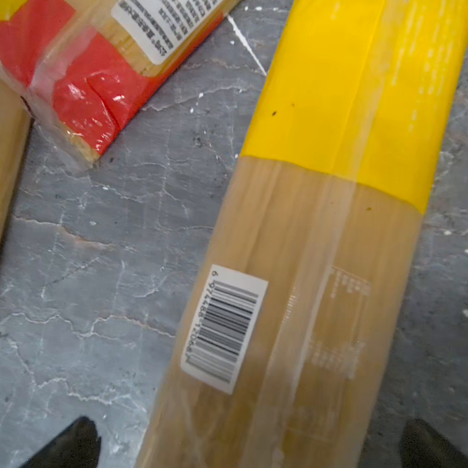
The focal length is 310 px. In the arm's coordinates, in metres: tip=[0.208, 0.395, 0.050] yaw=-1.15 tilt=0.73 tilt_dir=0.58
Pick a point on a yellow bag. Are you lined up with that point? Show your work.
Yellow bag: pixel (306, 245)
Going straight down, the gripper lands at: (252, 424)
Error right in the image ≈ 0.020 m
Error up in the image ≈ 0.057 m
Image right, in the arm's axes = (cos(yaw), sin(yaw)) = (cos(-1.15), sin(-1.15)) = (0.408, -0.913)
Image up, in the arm's axes = (-sin(yaw), cos(yaw)) = (0.913, 0.408)
Move = error right × image right + error up × image up = 0.020 × (0.408, -0.913) + 0.057 × (0.913, 0.408) = (0.060, 0.005) m
Target = tip + move = (0.208, 0.395) + (0.060, 0.005) = (0.268, 0.400) m
Distance to move = √(0.060² + 0.005²) = 0.060 m
Lined up (within 0.02 m)? 0.060 ≥ 0.02, so no
